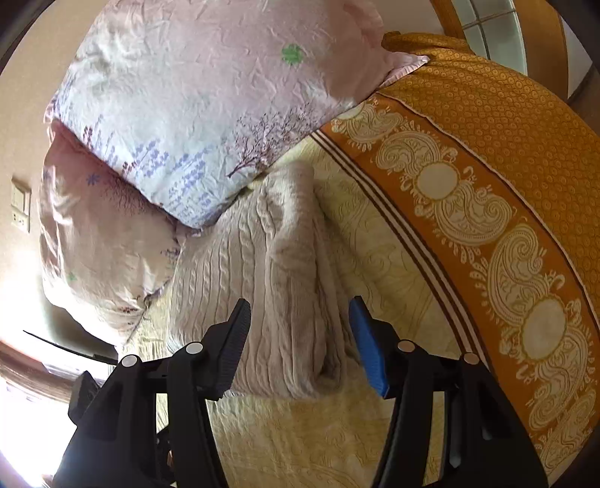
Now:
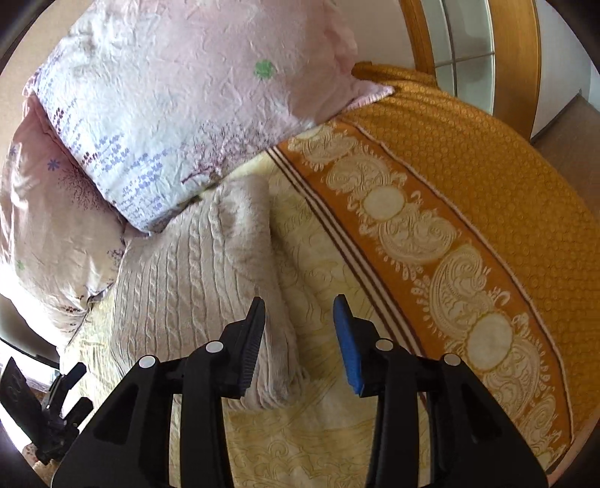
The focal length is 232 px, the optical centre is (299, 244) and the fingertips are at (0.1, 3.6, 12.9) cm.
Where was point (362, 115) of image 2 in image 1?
[402, 89]
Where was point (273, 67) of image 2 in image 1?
[301, 50]
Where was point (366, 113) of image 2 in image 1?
[406, 85]
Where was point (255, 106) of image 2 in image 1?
[291, 92]
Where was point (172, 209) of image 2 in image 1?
[222, 203]
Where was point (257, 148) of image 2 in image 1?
[300, 134]
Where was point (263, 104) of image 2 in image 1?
[299, 89]
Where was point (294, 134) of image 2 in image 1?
[336, 115]
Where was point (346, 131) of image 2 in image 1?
[388, 108]
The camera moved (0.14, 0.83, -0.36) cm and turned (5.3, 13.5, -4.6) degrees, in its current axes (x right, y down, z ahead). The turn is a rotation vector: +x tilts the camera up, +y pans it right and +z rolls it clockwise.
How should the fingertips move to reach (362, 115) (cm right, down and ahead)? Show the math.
Match in image 1: (402, 89)
Lens distortion: too large to triangulate
Depth: about 26.4 cm
Right of the camera: about 8.4 cm
Down from the camera: about -17.0 cm
From the fingertips = (right, down, depth) - fingertips = (8.4, -17.0, 26.4) - (0.1, 3.6, 12.9) = (8.3, -20.6, 13.5) cm
Would closing now pinch that exact spot? no
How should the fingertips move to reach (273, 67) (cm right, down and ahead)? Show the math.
Match in image 1: (301, 50)
Lens distortion: too large to triangulate
Depth: about 19.2 cm
Right of the camera: about -2.7 cm
Down from the camera: about -18.8 cm
From the fingertips = (right, down, depth) - fingertips = (-2.7, -18.8, 19.2) - (0.1, 3.6, 12.9) = (-2.8, -22.4, 6.3) cm
Would closing now pinch that exact spot? no
